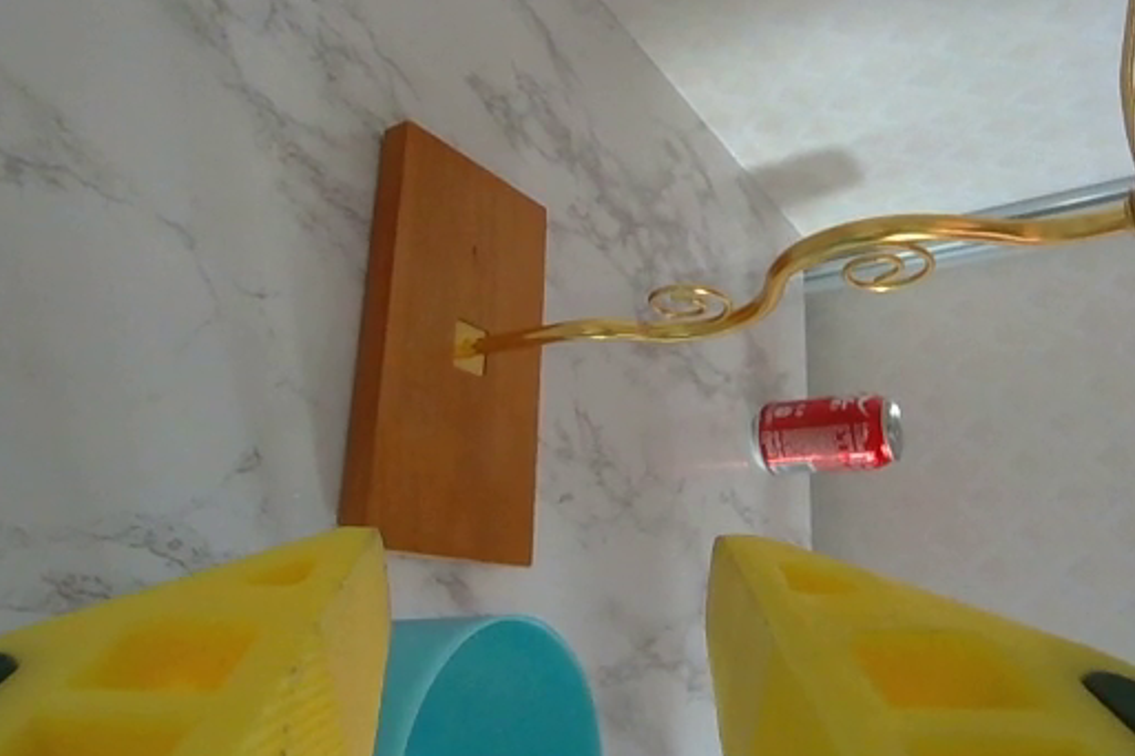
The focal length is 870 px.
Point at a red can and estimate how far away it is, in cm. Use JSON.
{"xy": [819, 434], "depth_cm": 73.4}
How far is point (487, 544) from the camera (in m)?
0.435
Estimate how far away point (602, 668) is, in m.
0.531
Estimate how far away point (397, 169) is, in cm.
43.8
